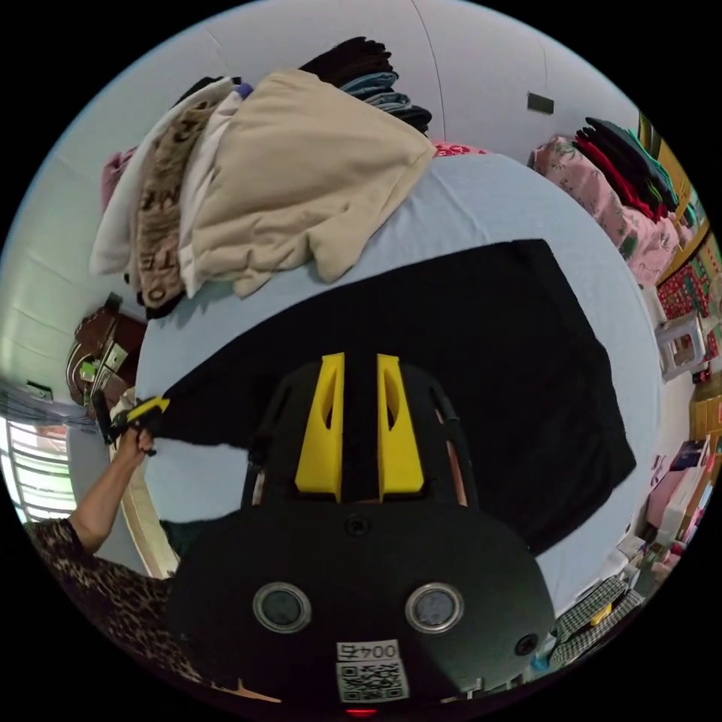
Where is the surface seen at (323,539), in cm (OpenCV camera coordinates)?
(-0.9, 4.3, 4.2)

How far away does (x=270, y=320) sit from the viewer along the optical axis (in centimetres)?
33.5

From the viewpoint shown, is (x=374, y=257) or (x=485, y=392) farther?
(x=374, y=257)

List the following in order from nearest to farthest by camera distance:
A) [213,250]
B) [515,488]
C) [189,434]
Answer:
[515,488] < [213,250] < [189,434]

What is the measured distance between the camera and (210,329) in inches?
15.47

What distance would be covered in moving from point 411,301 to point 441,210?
205mm

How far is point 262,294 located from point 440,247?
0.323 metres

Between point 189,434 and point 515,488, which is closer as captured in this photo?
point 515,488

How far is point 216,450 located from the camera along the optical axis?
1.085ft

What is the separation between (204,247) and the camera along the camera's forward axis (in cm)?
24.7

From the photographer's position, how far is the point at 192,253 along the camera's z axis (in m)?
0.260

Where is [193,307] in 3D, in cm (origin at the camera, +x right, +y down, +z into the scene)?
(-44.3, -15.9, 43.9)

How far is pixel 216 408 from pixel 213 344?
0.453 feet

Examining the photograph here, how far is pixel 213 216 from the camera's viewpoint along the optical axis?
0.224 metres

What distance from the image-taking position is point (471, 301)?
0.246m

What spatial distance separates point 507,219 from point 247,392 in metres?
0.541

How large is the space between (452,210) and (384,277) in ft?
0.631

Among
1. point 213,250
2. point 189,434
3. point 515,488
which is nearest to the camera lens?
point 515,488

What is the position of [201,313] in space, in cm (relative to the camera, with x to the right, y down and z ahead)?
(-39.3, -13.3, 41.9)

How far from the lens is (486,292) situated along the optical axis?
24.2 centimetres

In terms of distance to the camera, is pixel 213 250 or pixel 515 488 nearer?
pixel 515 488

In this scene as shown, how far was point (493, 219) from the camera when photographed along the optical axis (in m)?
0.262

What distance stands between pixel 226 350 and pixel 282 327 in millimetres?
140
